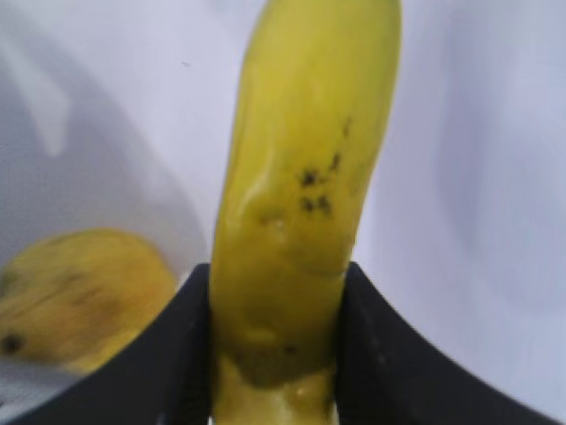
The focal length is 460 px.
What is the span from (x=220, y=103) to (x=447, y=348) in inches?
6.45

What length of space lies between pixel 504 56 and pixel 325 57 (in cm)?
15.2

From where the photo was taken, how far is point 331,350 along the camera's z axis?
0.342ft

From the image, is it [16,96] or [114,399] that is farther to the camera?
[16,96]

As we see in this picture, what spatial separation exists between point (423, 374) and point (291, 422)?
0.04 meters

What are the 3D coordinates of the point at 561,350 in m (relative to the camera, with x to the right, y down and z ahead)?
(0.132, 0.065, 0.224)

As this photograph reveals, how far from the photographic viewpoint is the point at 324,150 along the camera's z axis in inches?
3.39

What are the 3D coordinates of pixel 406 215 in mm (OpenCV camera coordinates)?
(59, 1, 223)

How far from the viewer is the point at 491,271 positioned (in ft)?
0.73

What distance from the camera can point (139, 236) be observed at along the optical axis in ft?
0.80

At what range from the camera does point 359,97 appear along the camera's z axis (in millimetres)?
86

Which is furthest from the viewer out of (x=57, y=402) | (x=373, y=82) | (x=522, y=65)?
(x=522, y=65)

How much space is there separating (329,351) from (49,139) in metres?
0.20

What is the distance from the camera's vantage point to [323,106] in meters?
0.08

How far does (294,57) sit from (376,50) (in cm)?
1.6

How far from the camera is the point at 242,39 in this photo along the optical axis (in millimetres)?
215

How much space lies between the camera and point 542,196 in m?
0.21

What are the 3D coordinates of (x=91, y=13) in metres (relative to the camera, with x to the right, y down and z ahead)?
(-0.093, -0.096, 0.221)

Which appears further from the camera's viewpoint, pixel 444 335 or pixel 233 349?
pixel 444 335

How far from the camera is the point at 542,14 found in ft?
0.64

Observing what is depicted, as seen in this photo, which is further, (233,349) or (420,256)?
(420,256)

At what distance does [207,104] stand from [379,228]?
0.10 meters

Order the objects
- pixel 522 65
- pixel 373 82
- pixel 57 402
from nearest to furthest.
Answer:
pixel 57 402, pixel 373 82, pixel 522 65
